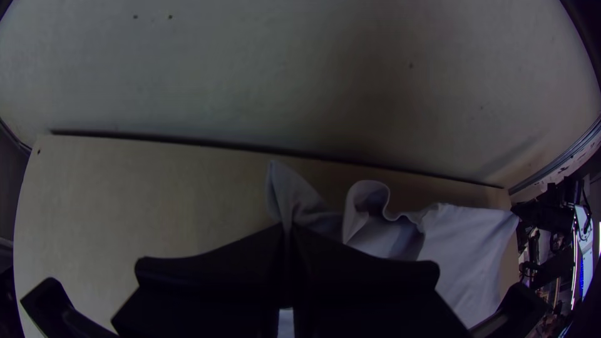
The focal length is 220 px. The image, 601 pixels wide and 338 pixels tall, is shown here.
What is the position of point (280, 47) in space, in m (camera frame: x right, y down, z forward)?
(-0.005, -0.092, 0.142)

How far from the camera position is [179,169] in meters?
0.21

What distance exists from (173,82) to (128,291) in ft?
0.65

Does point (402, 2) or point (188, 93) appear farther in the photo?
point (188, 93)

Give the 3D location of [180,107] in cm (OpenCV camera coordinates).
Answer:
(-10.5, -6.4, 18.9)

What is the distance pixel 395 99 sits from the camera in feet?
0.62

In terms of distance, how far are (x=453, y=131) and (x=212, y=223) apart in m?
0.32

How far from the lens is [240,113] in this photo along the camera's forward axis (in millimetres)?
206

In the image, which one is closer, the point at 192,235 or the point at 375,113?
the point at 192,235

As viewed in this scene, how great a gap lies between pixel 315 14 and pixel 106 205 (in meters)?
0.26

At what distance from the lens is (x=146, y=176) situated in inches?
7.54

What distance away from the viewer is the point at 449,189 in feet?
1.10

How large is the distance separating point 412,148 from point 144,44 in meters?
0.33

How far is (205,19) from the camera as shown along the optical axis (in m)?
0.11

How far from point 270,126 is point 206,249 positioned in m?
0.14

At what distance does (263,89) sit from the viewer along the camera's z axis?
180mm

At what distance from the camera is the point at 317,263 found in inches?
2.05

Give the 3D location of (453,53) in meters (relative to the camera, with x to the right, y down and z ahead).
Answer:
(0.147, -0.105, 0.126)

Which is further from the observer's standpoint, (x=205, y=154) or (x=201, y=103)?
(x=205, y=154)

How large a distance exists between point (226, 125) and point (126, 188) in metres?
0.13

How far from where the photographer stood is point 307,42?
0.14m

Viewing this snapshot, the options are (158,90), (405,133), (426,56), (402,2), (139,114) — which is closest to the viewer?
(402,2)

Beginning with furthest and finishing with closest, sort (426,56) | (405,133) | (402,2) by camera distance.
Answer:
(405,133) > (426,56) > (402,2)
